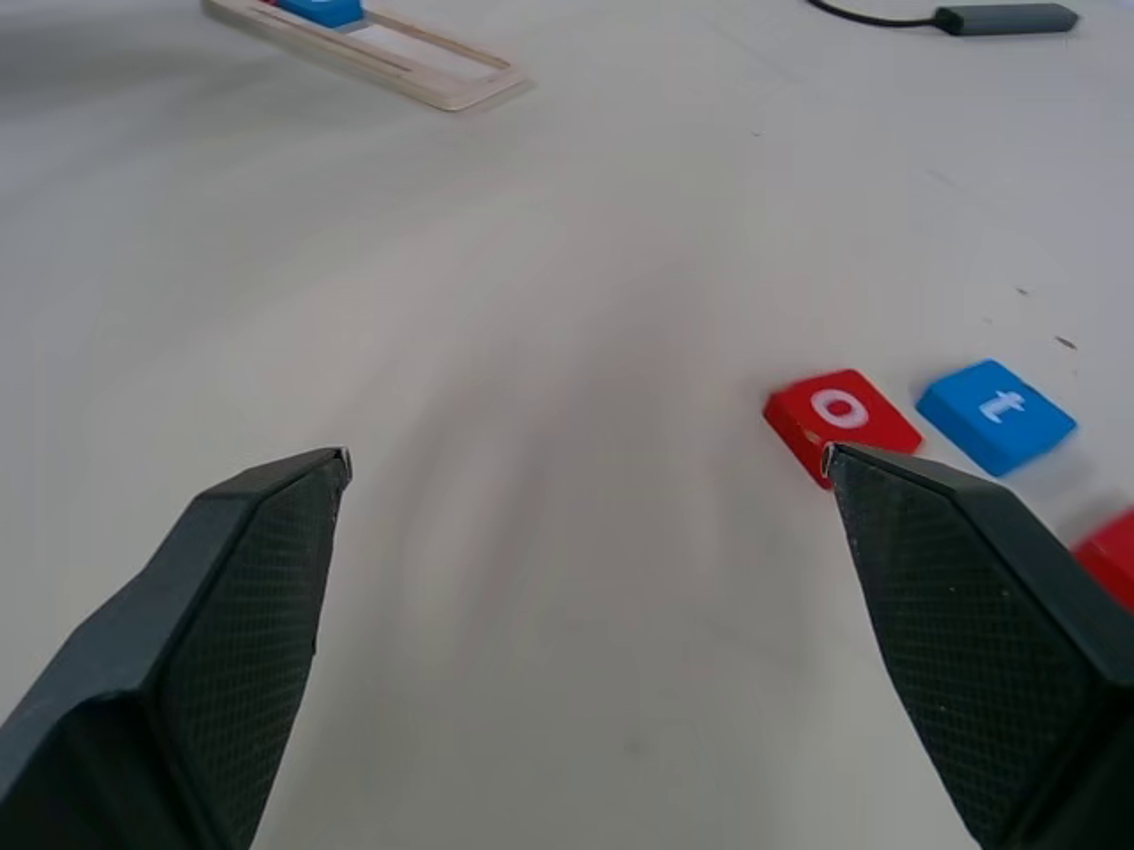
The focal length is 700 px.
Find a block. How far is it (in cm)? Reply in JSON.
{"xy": [998, 417], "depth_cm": 19.8}
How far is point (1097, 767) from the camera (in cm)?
5.7
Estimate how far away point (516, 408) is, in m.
0.201
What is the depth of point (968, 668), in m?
0.070
